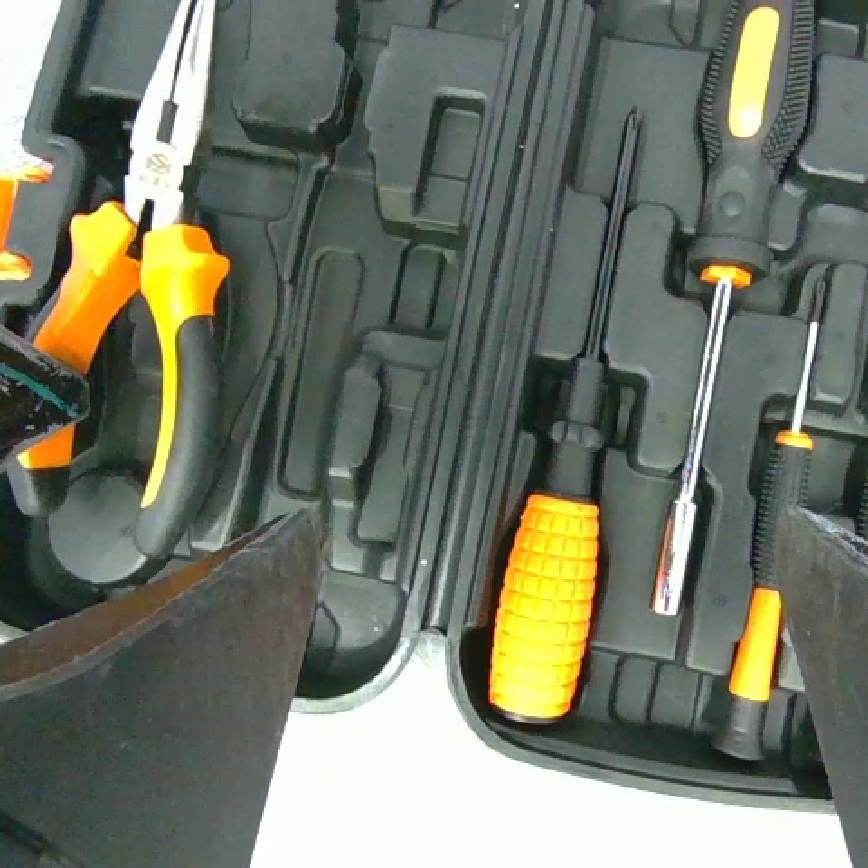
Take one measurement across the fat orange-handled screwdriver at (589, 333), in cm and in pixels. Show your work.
True size ≈ 18.5 cm
Edges: (525, 722), (626, 117)
Apparent size = √((626 − 525)² + (722 − 117)²) = 613 px
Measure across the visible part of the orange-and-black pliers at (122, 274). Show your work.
True size ≈ 4.3 cm
Edges: (68, 271), (221, 281)
Apparent size = √((221 − 68)² + (281 − 271)²) = 153 px
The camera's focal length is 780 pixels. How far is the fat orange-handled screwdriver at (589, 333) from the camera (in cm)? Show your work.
Distance = focal length × true size / apparent size = 780 × 18.5 / 613 = 23.5 cm
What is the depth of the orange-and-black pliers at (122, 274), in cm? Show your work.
Distance = focal length × true size / apparent size = 780 × 4.3 / 153 = 21.9 cm
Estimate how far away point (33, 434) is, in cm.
20.2
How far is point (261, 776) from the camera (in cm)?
12.0
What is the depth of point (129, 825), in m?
0.083
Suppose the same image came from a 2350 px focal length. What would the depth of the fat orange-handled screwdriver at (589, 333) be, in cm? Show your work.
Distance = focal length × true size / apparent size = 2350 × 18.5 / 613 = 70.9 cm
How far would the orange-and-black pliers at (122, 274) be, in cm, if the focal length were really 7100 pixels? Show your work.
Distance = focal length × true size / apparent size = 7100 × 4.3 / 153 = 199.5 cm
